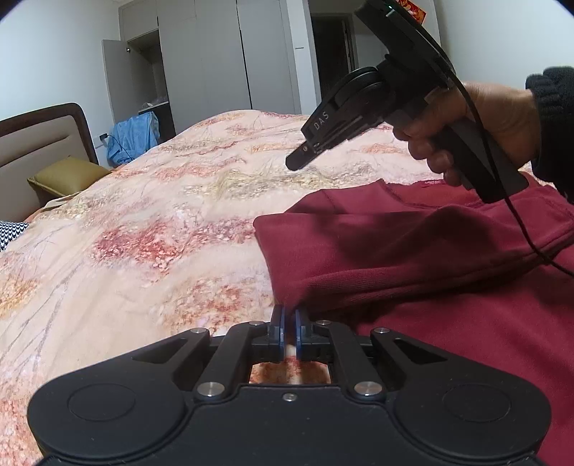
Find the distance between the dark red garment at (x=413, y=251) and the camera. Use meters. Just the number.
0.20
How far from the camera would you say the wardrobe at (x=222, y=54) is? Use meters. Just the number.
2.04
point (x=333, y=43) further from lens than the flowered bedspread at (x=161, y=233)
Yes
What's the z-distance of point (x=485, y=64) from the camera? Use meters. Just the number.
1.33
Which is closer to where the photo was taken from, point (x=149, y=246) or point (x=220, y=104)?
point (x=149, y=246)
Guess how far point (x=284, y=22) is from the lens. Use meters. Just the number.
1.92
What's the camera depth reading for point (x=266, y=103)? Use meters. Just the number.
2.34
